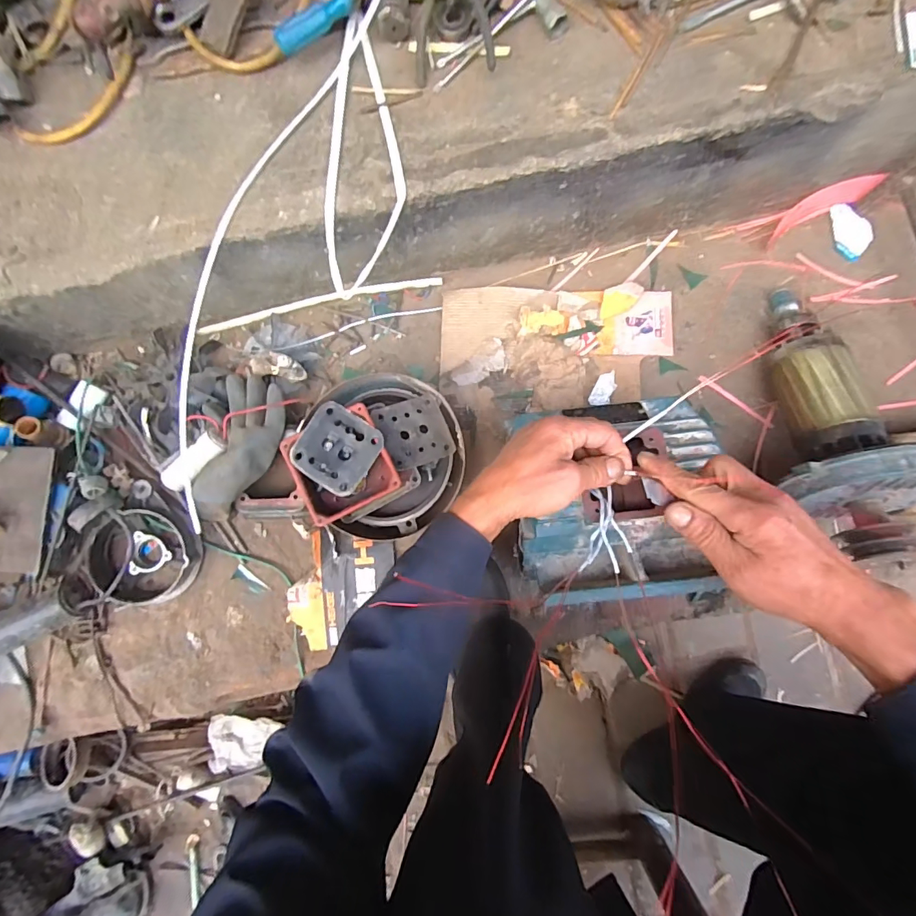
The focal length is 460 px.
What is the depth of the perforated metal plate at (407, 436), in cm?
53.2
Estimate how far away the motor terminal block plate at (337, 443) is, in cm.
50.5
